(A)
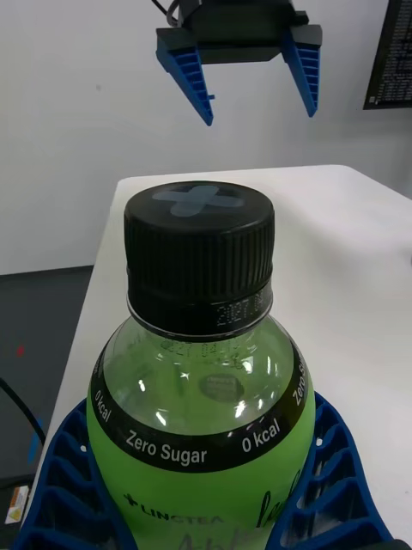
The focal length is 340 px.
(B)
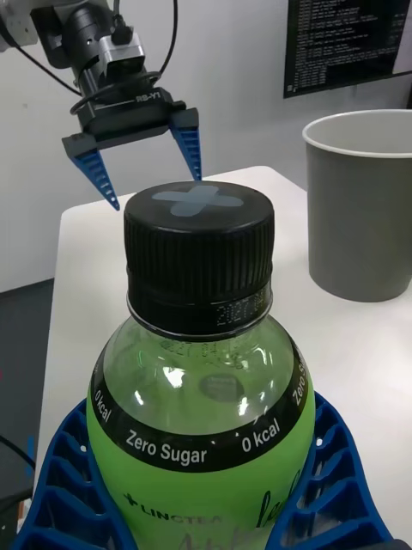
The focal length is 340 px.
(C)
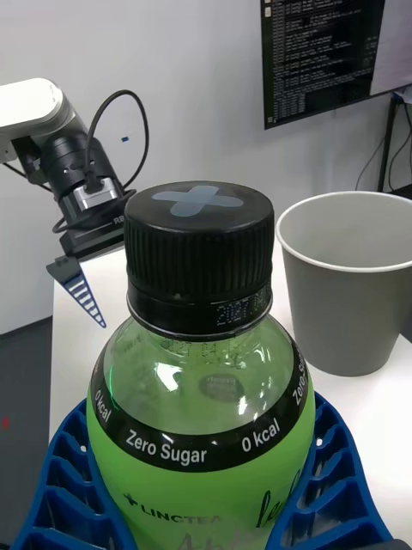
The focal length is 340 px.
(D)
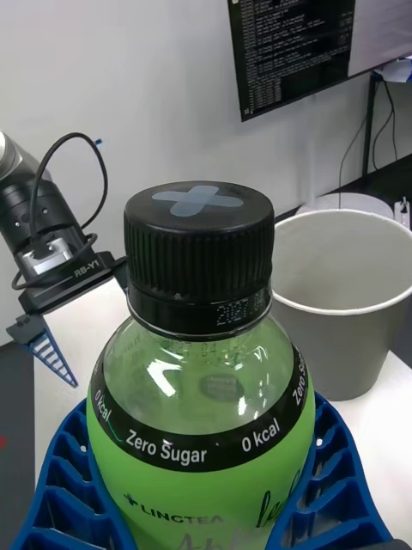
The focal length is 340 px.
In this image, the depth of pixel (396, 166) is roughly 2.38 m.
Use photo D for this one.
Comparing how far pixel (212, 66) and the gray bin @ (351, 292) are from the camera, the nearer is the gray bin @ (351, 292).
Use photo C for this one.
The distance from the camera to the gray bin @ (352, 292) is 0.41 m.
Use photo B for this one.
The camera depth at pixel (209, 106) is 1.68 m.
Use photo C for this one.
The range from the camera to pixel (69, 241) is 0.42 m.
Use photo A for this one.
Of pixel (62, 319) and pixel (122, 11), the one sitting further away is pixel (62, 319).
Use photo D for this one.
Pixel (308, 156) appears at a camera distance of 2.05 m.
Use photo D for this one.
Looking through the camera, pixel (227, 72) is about 1.60 m away.
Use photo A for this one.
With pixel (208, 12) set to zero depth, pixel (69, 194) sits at 1.36 m.
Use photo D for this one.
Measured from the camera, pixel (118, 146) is 1.58 m away.
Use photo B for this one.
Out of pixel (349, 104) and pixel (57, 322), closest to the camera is pixel (57, 322).
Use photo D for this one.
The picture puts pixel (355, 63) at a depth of 1.56 m.
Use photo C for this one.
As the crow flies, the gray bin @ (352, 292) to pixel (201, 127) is 1.51 m.
